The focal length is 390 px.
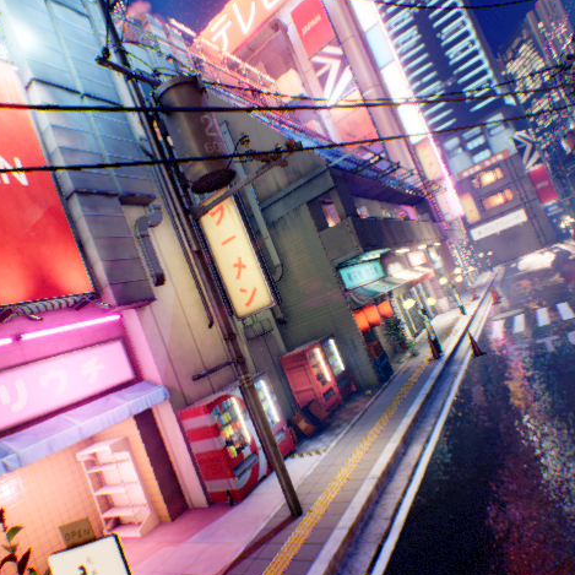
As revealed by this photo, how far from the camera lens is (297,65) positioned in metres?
33.6

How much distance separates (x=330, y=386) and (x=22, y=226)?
361 inches

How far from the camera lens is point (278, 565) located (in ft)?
16.9

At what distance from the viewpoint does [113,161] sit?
8859mm

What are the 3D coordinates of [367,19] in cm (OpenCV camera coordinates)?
(645, -2214, 3424)

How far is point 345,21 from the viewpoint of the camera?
3357 cm

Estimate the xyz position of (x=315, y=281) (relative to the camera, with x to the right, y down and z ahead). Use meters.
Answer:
(0.93, -0.18, 13.69)

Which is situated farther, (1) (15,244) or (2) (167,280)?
(2) (167,280)

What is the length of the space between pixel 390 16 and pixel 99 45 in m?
88.7

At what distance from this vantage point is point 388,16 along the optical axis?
82075 millimetres

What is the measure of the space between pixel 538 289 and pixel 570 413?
16.3 m

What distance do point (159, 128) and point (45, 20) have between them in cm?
506

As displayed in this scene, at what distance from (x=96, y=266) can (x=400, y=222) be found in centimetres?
1416

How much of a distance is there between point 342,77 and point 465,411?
31266mm

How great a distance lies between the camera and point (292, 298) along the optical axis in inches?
560

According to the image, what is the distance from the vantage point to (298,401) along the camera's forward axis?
1184 cm

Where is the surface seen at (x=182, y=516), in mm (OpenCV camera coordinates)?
(-2257, 4891, 7975)

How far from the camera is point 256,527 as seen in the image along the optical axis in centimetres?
641

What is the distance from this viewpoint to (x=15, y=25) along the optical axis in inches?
317

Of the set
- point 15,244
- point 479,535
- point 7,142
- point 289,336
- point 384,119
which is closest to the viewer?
point 479,535

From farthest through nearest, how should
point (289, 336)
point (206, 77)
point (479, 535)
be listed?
point (206, 77), point (289, 336), point (479, 535)

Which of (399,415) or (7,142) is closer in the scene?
(7,142)
